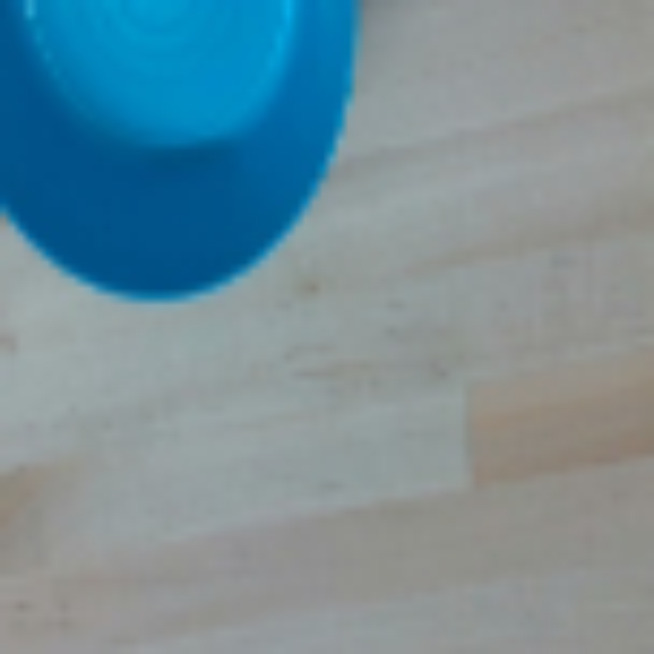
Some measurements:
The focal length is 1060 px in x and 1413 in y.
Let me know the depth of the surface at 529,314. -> 39.1 cm
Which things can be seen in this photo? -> A blue round dish, like a bowl or plate, and a wooden surface are in view.
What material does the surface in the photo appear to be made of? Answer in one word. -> Wood
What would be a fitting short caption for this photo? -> Blue round dish on wood
